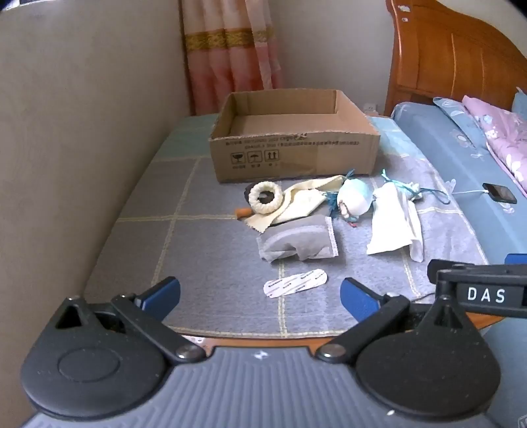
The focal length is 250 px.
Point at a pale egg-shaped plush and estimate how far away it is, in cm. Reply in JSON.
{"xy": [355, 197], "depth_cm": 28.9}
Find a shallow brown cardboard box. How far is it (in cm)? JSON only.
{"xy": [313, 146], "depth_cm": 33.2}
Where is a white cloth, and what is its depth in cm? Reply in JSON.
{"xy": [396, 223], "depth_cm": 25.8}
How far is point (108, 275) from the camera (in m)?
0.271
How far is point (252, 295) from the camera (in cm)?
25.0
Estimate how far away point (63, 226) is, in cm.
23.7
